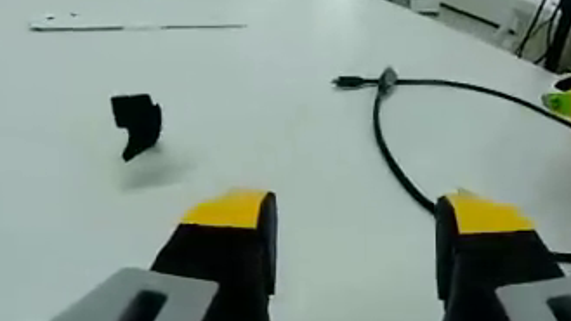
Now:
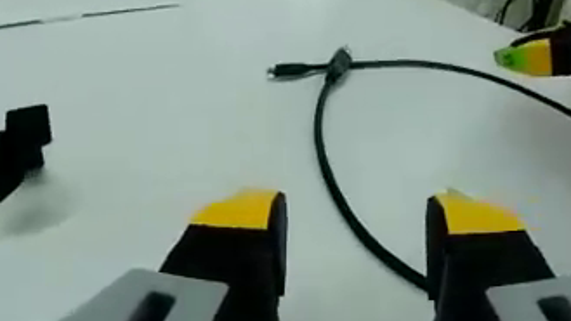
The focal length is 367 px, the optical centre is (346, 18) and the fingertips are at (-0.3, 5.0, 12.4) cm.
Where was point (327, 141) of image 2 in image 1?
[388, 144]
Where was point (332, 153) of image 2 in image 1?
[396, 155]
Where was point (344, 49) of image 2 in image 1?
[391, 68]
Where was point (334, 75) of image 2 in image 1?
[384, 88]
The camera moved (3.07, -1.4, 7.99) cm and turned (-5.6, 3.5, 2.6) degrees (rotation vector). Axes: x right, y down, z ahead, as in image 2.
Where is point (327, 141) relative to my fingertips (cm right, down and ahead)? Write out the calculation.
Match in image 1: (388, 144)
Lens distortion: small
Without the rotation = (388, 144) rotated by (5.6, -3.5, -2.6) degrees = (369, 103)
Parallax in x = 369 - 327 = 42 px
Pixels from centre = 369 - 346 = 23 px
Depth = (focal length * move right - pixels from centre * move ahead) / parallax = (367 * 3.07 - 23 * 7.99) / 42 = (1126.69 - 183.77) / 42 = 942.92 / 42 = 22.5 cm
Right of the camera ≈ -1.2 cm
Down from the camera ≈ 7.9 cm
From the fingertips = (right, down, depth) - fingertips = (-1.2, 7.9, 22.5) - (-0.3, 5.0, 12.4) = (-0.9, 2.9, 10.1) cm
Is that point where the fingertips would close? no
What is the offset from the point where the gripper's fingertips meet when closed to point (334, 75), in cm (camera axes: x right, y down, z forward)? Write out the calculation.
Match in image 1: (384, 88)
Lens distortion: too large to triangulate
Depth by eye ≈ 30.5 cm
Right of the camera = (x - centre x) * depth / focal length = (334 - 346) * 30.5 / 367 = -1.0 cm
Down from the camera = (y - centre y) * depth / focal length = (75 - 18) * 30.5 / 367 = 4.7 cm
From the fingertips = (right, down, depth) - fingertips = (-1.0, 4.7, 30.5) - (-0.3, 5.0, 12.4) = (-0.7, -0.3, 18.1) cm
Is that point where the fingertips would close? no
